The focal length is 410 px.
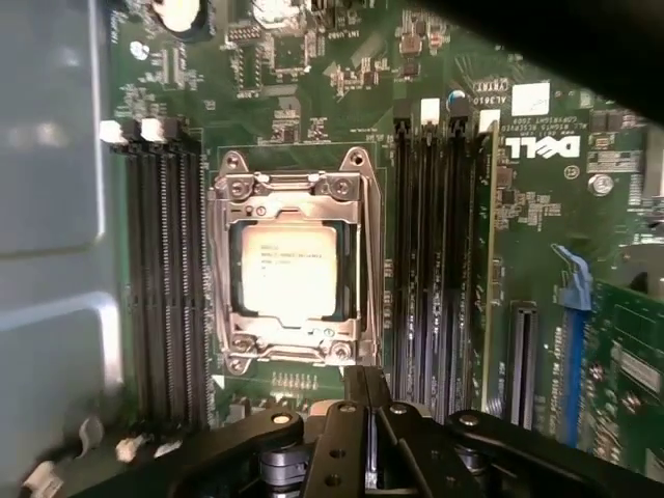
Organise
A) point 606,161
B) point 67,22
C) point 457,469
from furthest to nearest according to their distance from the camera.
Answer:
point 67,22 → point 606,161 → point 457,469

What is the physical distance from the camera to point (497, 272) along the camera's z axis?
16.4cm

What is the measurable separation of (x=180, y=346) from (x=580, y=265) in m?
0.173

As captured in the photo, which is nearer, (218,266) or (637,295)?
(637,295)

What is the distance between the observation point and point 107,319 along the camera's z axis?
19.9cm

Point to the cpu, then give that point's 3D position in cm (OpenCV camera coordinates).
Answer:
(289, 271), at (-1.8, 0.7, 17.4)

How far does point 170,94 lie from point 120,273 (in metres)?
0.088

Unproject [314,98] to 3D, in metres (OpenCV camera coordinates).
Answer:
(-0.008, -0.065, 0.172)

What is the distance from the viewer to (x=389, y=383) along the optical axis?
175 millimetres

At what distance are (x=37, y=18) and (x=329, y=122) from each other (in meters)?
0.120

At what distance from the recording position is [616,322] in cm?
12.6

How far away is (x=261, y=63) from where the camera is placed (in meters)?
0.175

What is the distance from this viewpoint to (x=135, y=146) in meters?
0.176

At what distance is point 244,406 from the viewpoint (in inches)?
7.34

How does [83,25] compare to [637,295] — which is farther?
[83,25]

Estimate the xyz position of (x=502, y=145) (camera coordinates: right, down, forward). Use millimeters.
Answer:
(66, -42, 159)

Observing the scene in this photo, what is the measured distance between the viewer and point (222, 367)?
193 mm

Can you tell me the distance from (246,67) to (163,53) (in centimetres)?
4.1
